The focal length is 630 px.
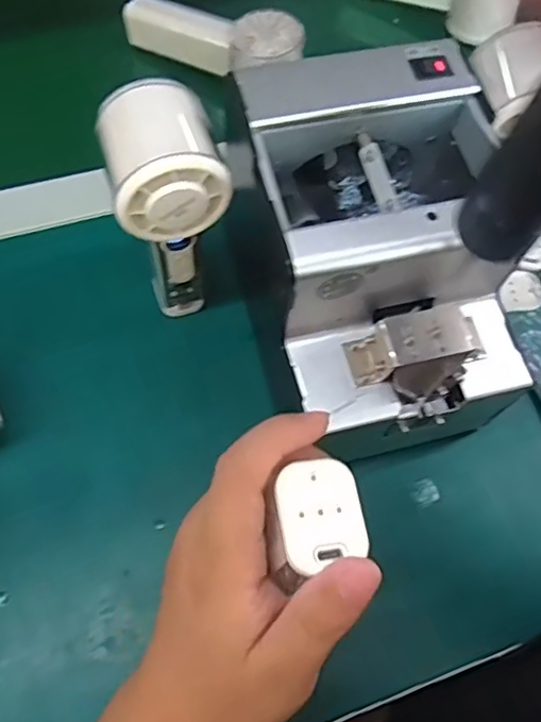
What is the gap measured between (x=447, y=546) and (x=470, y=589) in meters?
0.031

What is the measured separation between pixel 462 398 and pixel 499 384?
20 mm

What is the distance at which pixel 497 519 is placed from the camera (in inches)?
16.34

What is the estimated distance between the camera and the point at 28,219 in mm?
432

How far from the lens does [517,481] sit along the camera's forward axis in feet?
1.337

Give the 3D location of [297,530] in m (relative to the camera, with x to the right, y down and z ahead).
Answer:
(0.009, 0.059, 0.222)

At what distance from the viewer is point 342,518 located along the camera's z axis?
0.226m

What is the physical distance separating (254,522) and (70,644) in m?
0.197

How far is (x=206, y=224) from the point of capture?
324 mm

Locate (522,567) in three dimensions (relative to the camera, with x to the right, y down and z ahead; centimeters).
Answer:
(16.2, 13.3, 40.8)

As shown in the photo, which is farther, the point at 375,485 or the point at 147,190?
the point at 375,485

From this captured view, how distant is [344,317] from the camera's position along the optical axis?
34.0 cm

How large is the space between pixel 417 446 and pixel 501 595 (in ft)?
0.359

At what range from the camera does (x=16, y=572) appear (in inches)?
13.96

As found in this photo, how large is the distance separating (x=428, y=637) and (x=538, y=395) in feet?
0.581

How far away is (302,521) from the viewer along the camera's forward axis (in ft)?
0.732

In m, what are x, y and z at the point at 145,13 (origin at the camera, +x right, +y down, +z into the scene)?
(-0.097, -0.269, 0.486)

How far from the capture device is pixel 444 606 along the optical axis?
42.6 cm

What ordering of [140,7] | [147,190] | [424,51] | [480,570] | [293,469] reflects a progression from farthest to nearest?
1. [140,7]
2. [480,570]
3. [424,51]
4. [147,190]
5. [293,469]

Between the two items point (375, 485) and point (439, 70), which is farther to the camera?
point (375, 485)

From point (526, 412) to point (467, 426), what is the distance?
0.038 metres

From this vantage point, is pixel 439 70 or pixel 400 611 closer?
pixel 439 70

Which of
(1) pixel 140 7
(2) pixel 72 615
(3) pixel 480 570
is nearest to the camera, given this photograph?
(2) pixel 72 615
